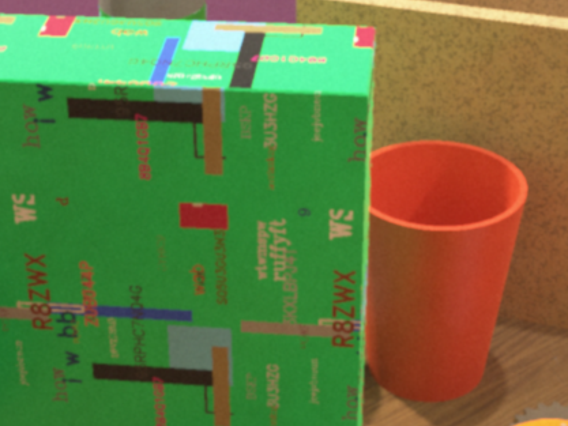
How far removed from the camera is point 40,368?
0.592 meters

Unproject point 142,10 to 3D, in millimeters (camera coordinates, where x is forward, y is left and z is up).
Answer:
(857, 84, 121)

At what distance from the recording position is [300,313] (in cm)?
56.5

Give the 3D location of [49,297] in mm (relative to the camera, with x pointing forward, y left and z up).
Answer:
(573, 94, -34)

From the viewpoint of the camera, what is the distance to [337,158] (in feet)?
1.727

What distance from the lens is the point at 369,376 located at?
2.395 ft

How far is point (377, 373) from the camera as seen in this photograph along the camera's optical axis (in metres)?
0.720

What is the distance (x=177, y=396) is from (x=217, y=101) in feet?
0.458

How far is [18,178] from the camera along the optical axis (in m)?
0.545

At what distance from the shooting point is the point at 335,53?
540 mm

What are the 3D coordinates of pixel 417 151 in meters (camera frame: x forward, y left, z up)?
(0.714, -0.066, 0.030)

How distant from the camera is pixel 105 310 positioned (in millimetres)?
574

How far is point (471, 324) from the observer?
0.686 meters
